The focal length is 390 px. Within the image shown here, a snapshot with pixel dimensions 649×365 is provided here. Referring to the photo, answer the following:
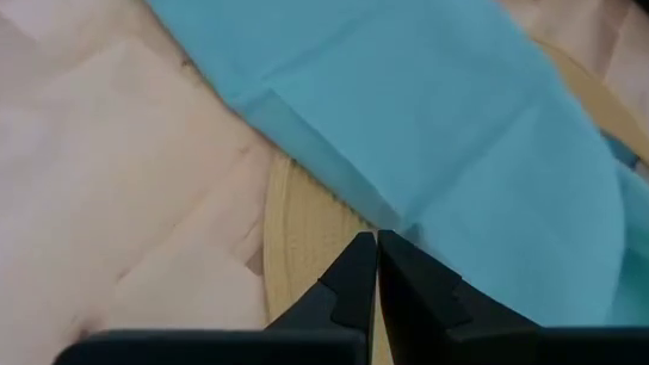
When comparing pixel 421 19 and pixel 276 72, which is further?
pixel 421 19

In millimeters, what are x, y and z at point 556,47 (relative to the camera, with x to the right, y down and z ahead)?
(211, -123, 339)

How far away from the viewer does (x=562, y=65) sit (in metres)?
0.332

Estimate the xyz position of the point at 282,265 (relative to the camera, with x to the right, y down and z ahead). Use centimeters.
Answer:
(-2.0, 4.0, 18.8)

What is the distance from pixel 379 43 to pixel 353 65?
3.1 cm

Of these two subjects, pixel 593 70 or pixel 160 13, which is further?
pixel 593 70

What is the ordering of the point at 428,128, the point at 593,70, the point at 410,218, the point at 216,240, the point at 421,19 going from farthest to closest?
1. the point at 593,70
2. the point at 421,19
3. the point at 428,128
4. the point at 410,218
5. the point at 216,240

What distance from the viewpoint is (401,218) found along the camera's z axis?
0.208 m

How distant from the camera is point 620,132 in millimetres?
325

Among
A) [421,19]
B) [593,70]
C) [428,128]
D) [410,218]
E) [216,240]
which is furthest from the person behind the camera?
[593,70]

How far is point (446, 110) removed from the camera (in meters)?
0.250

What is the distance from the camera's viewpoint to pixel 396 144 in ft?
0.759

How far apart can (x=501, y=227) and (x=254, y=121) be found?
0.146 metres

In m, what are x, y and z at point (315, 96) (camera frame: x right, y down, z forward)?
(-0.005, -0.051, 0.227)

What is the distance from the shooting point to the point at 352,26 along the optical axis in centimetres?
25.9

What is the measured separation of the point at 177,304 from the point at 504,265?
160 mm

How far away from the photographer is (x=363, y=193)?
21.3cm

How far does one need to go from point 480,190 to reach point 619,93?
252 mm

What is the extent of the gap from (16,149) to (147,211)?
2.31 inches

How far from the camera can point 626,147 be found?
316mm

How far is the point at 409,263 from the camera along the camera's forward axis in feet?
0.266

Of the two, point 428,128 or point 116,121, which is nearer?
point 116,121

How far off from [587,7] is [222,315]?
1.506 feet
